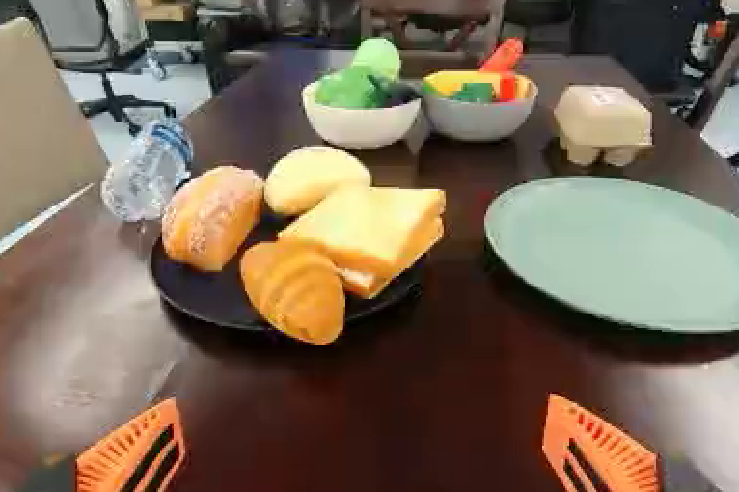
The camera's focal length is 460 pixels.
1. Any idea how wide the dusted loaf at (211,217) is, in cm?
Approx. 7.0 cm.
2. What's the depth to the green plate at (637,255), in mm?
Approx. 414 mm.
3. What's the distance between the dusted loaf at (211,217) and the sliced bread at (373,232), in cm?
Approx. 13.9 cm.
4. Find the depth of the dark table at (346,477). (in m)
Approx. 0.257 m.
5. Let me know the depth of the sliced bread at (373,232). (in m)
Approx. 0.375 m.
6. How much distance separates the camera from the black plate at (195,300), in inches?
Approx. 14.5 in.
